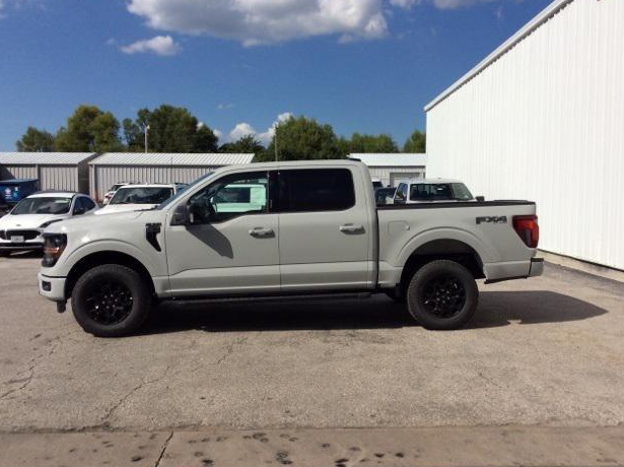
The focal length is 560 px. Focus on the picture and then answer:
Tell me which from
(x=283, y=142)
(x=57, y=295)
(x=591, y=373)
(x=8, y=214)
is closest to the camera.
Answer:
(x=591, y=373)

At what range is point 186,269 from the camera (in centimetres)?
633

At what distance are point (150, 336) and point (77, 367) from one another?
115 cm

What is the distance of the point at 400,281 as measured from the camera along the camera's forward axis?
263 inches

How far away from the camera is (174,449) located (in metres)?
3.78

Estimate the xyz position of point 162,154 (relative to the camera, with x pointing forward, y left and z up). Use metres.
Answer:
(44.45, 11.94, 6.30)

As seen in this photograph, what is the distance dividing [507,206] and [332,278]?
91.3 inches

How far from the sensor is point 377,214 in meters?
6.51

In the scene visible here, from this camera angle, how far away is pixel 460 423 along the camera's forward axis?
4150 mm

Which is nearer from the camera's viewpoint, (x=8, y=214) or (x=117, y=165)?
(x=8, y=214)

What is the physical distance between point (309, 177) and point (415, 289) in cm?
183

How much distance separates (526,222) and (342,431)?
392 centimetres

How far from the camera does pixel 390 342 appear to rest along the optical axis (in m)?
6.24

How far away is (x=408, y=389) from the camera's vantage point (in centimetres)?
482

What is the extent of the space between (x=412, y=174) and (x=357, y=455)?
4403cm

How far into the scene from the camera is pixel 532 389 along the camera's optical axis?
4.81 metres

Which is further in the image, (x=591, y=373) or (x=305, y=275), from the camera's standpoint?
(x=305, y=275)

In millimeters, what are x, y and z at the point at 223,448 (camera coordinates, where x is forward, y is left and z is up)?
(3789, 601, -1460)

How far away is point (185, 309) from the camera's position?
8.00m

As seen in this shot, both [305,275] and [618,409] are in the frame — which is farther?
[305,275]

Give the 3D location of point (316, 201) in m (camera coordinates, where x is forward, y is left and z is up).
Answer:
(6.53, -0.05, 0.38)

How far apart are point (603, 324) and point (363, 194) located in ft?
11.5

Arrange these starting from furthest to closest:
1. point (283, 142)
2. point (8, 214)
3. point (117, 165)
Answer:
point (283, 142) > point (117, 165) > point (8, 214)
